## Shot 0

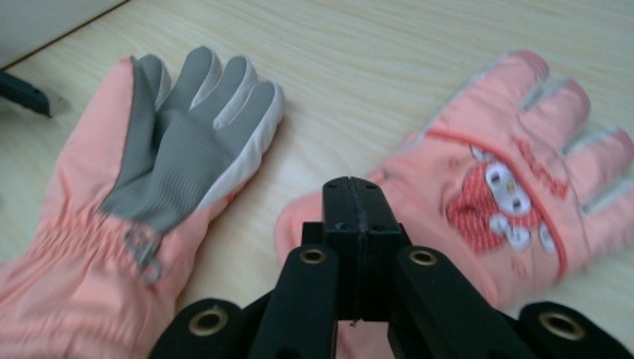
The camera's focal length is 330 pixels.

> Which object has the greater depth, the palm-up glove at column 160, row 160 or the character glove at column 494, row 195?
That's the palm-up glove.
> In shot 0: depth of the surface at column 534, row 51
0.239 meters or so.
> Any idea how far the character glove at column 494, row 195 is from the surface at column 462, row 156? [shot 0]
Approximately 0.022 meters.
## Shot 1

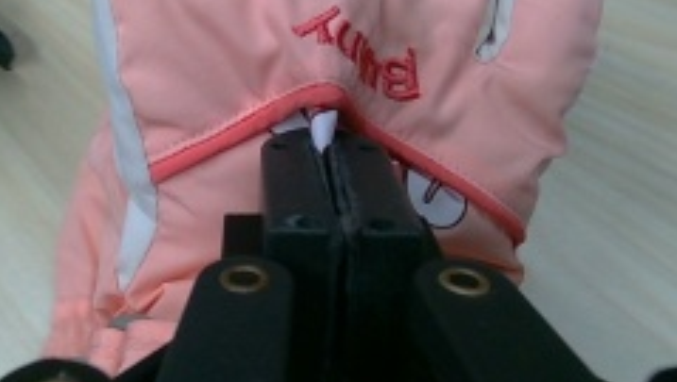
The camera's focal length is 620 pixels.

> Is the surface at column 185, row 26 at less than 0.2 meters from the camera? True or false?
true
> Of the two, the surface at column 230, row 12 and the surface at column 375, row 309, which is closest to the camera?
The closer one is the surface at column 375, row 309.
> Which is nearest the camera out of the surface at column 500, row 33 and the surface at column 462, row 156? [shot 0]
That's the surface at column 462, row 156.
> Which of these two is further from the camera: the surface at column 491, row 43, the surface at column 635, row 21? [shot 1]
The surface at column 635, row 21 is the farther one.
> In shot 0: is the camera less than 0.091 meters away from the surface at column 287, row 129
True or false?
false
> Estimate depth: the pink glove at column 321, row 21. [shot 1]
Close to 0.102 meters.
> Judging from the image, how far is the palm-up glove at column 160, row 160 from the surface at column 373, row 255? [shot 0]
Just about 0.142 meters.
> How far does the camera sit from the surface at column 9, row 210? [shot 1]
Depth: 0.245 meters.
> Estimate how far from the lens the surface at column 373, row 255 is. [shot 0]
Maybe 0.077 meters.
